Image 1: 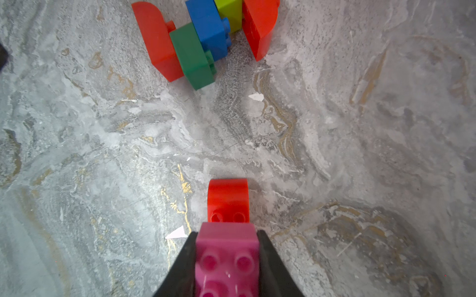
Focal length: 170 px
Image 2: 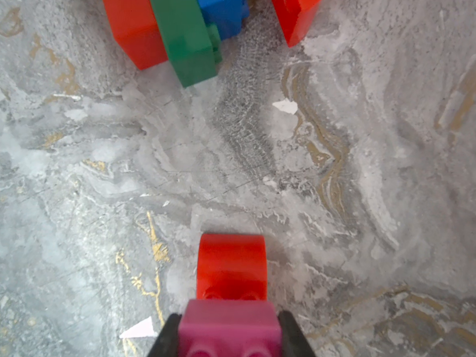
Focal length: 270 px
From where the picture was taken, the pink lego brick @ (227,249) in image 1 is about 0.076 m away.
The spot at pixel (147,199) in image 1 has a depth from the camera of 0.150 m.
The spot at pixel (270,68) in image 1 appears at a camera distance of 0.146 m.
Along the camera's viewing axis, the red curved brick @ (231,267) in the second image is 0.118 m out.
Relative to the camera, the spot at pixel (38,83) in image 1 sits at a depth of 0.162 m.
